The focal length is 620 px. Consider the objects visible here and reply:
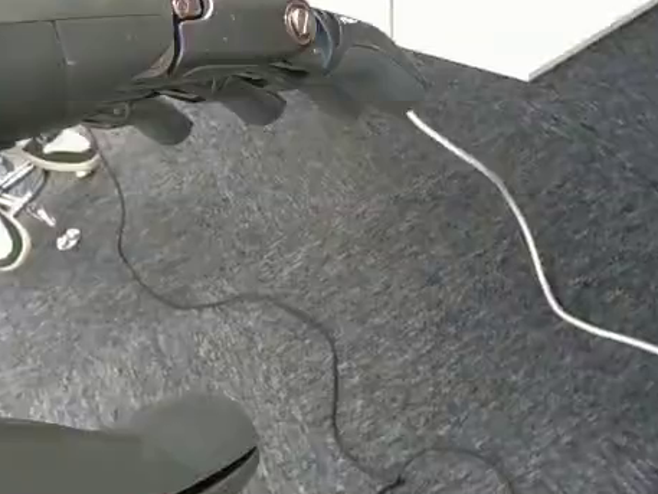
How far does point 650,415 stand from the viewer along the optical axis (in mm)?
684

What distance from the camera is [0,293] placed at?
106.5 centimetres

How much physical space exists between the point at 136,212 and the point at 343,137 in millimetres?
412

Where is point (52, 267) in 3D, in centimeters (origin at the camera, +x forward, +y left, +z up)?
(107.7, 50.4, -3.7)

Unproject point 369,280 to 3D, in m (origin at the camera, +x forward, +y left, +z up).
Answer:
(0.900, -0.055, -0.048)

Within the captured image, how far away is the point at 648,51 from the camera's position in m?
1.091

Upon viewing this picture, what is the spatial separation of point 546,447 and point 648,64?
707mm

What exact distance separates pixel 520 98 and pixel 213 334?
2.160 ft

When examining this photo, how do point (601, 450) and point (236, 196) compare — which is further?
point (236, 196)

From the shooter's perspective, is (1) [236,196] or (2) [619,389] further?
(1) [236,196]

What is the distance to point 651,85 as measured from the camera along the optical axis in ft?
3.379

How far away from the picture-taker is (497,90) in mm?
1130

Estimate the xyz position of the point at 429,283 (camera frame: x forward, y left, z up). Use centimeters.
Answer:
(87.0, -13.5, -5.0)

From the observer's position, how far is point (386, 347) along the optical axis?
2.665ft

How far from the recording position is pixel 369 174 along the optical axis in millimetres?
1061

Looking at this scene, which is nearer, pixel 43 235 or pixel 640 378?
pixel 640 378

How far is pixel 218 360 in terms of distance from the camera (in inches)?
33.78

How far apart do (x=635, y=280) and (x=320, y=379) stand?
0.409 meters

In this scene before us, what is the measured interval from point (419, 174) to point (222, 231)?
34.2 cm

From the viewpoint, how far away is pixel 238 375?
833mm

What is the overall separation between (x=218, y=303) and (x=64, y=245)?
384 millimetres
